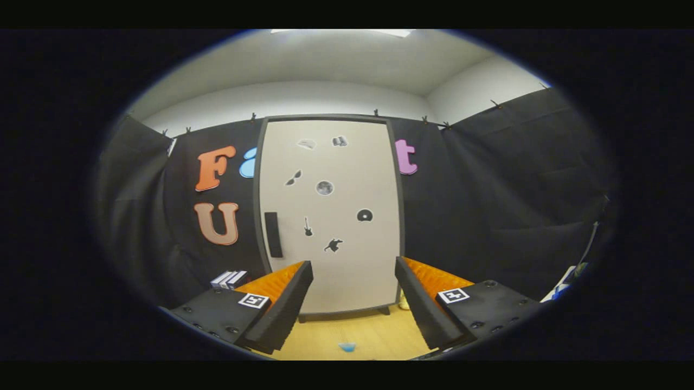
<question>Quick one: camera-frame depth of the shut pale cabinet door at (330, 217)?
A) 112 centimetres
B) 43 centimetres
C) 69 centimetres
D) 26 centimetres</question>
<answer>B)</answer>
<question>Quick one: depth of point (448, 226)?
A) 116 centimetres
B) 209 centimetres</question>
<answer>A)</answer>
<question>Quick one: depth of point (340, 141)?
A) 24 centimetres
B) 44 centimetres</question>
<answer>B)</answer>
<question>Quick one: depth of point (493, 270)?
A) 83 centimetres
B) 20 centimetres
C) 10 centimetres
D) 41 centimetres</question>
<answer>A)</answer>
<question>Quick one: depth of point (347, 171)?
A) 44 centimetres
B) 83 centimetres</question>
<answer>A)</answer>
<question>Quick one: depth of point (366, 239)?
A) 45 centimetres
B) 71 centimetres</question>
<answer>A)</answer>
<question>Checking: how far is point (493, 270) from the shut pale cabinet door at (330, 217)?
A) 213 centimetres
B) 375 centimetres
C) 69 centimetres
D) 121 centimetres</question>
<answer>D)</answer>
